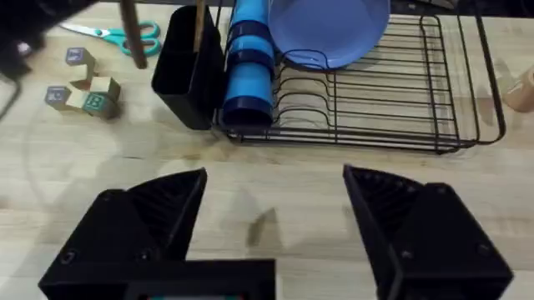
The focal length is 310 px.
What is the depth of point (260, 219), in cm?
45.1
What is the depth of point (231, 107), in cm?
41.5
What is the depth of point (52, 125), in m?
0.51
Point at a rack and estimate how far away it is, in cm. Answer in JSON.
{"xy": [397, 102], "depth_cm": 51.9}
